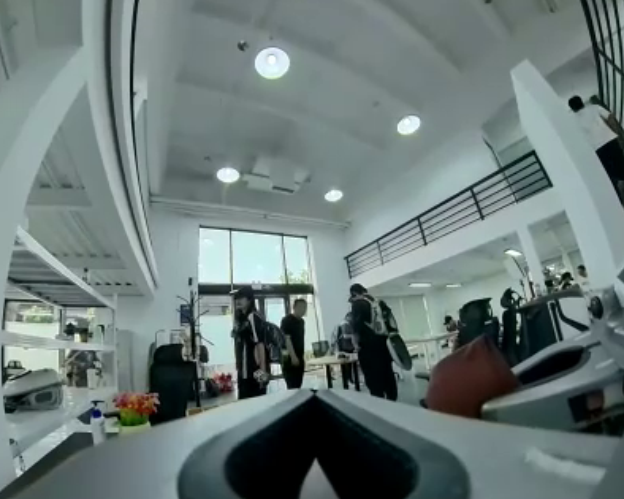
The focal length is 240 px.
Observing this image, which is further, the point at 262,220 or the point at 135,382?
the point at 262,220

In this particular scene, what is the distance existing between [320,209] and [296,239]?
1.223 metres

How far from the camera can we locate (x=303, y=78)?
3.938m

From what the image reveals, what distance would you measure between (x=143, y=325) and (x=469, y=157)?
7838 mm

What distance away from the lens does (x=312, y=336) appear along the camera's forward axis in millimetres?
6299

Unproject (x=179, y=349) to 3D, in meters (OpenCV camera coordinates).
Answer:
(-1.036, 0.767, 1.618)

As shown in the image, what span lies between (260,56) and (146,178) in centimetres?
362.6

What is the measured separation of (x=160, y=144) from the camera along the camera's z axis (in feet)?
14.926

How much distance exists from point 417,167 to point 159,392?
6.487m

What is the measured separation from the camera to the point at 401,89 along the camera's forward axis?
13.797 ft

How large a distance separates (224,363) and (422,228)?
18.553 ft

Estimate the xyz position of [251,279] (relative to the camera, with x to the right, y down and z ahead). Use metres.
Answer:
(-1.665, 0.813, 6.337)

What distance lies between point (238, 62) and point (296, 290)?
221.49 inches

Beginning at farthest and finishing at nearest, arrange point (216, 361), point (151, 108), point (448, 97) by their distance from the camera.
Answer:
point (216, 361) > point (448, 97) > point (151, 108)

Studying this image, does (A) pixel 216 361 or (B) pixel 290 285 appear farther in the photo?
(B) pixel 290 285

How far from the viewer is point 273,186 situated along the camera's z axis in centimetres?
600.3

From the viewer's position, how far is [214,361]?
501.1cm

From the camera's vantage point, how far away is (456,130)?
4876mm

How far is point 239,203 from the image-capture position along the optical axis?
6578 millimetres

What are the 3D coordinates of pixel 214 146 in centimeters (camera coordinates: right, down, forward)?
(-221.5, -239.4, 507.8)

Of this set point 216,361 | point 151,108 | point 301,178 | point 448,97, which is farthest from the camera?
point 301,178

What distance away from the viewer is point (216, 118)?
4444 millimetres
